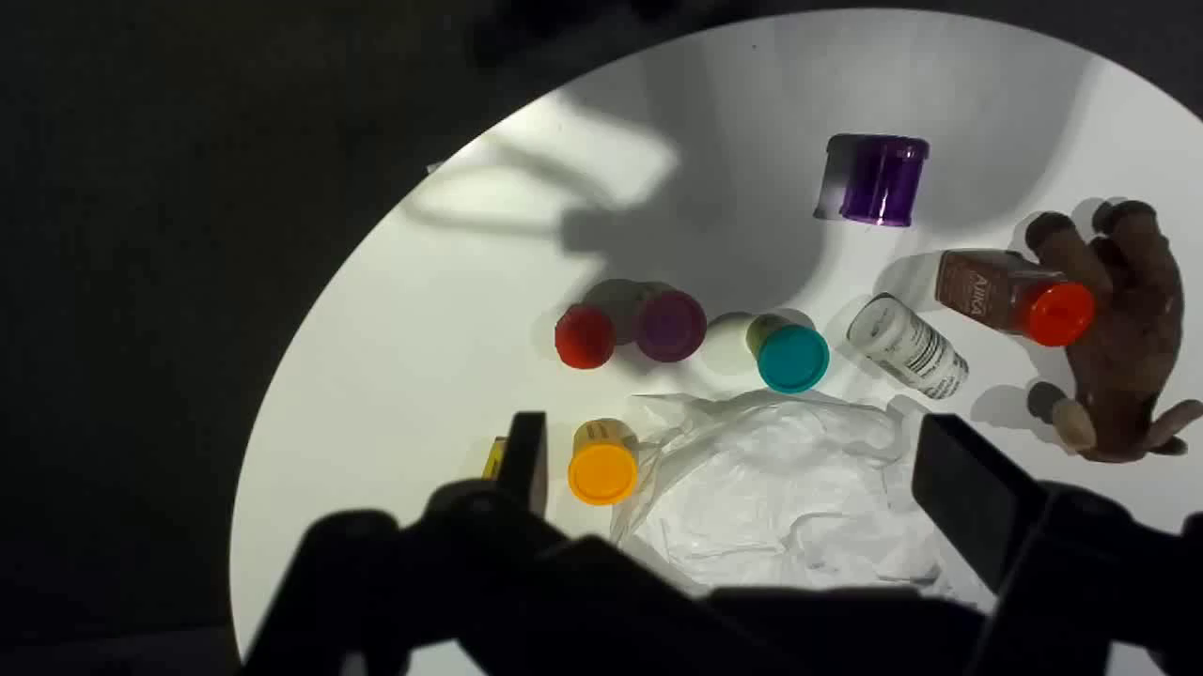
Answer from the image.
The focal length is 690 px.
To head to the orange-topped yellow cup, should the red lid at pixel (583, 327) move down or up in the image?
A) up
B) down
B
Compared with 7 cm, is the orange-topped yellow cup narrower?
A) No
B) Yes
B
Is the width of the red lid greater than 2 cm?
A) No
B) Yes
B
